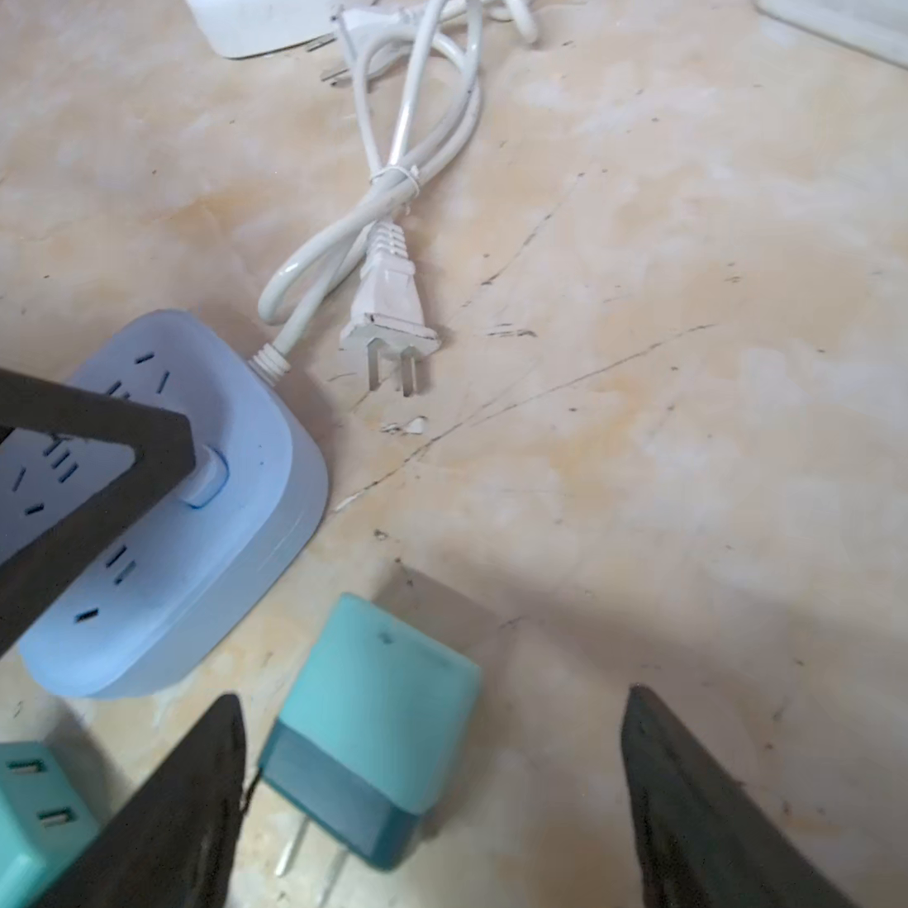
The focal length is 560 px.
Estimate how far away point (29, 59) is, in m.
0.358
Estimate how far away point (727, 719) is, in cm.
13.4
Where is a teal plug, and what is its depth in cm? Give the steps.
Pixel: (378, 699)
Edge pixels: (290, 692), (448, 775)
Span in pixels = √((448 - 290)² + (775 - 692)²) = 178 px
Real span ≈ 4.2 cm
Distance = focal length · real span / span in pixels = 560 · 4.2 / 178 = 13.2 cm
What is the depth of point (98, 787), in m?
0.168
